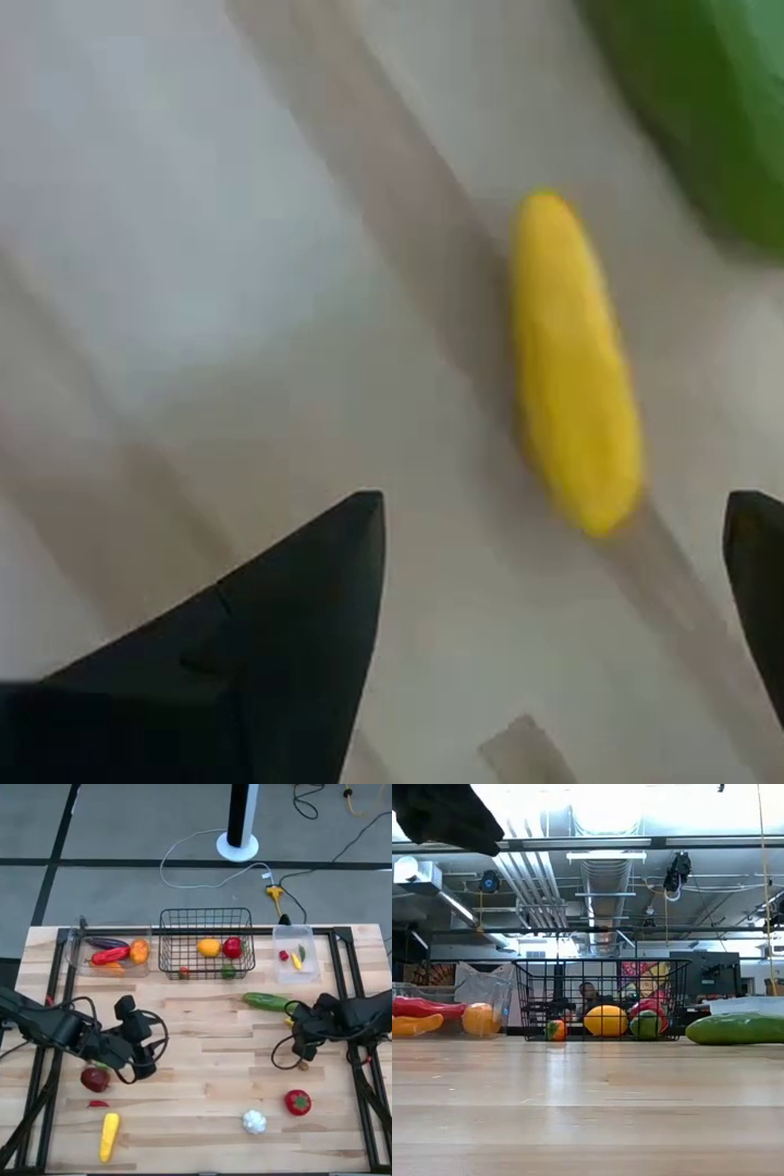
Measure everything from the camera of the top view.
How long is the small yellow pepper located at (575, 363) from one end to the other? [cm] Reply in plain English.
Maybe 6.4 cm.
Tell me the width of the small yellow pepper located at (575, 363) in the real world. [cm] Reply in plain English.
Probably around 2.0 cm.
